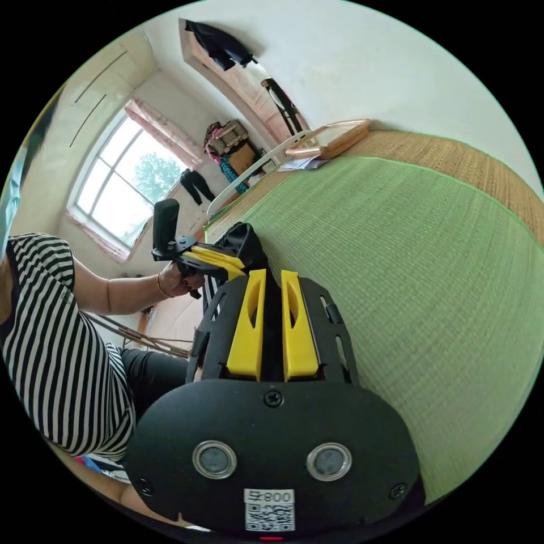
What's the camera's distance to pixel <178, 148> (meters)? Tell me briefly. Around 1.78 metres.
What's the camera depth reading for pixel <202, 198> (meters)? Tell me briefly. Close to 2.52 metres.
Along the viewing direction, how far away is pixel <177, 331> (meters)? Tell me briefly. 1.66 metres.
